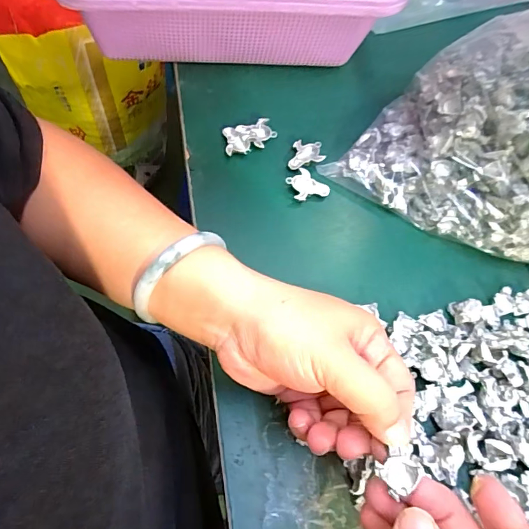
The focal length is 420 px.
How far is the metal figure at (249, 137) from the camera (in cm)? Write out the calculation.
Edges: (225, 147), (277, 133)
Actual span: about 4.8 cm
Apparent span = sqrt((277 - 225)^2 + (147 - 133)^2) = 54 px
Depth = focal length * actual span / apparent span = 420 * 4.8 / 54 = 37.3 cm
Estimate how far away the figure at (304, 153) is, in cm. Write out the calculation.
Edges: (291, 158), (325, 158)
Actual span: about 3.0 cm
Apparent span = 325 - 291 = 34 px
Depth = focal length * actual span / apparent span = 420 * 3.0 / 34 = 37.1 cm
